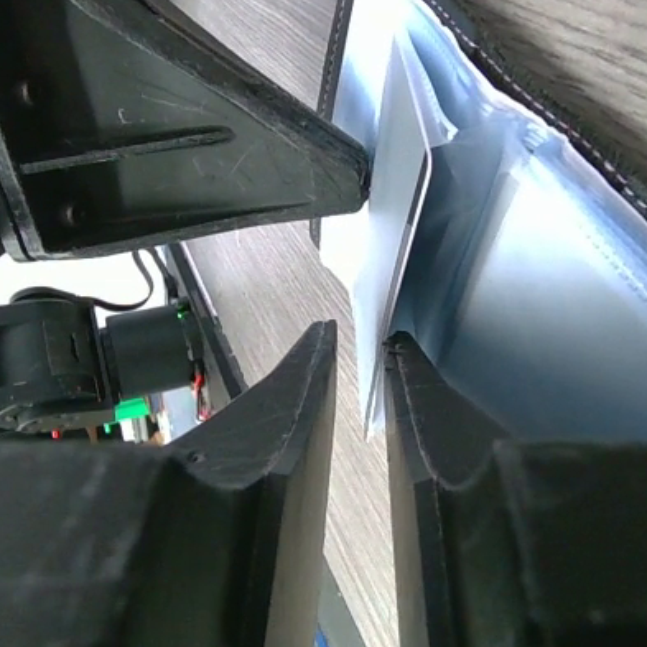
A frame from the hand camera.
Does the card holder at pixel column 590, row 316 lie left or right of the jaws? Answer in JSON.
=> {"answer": "right"}
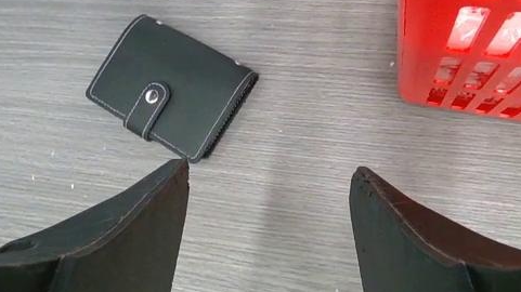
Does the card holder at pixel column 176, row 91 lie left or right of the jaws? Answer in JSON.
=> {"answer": "left"}
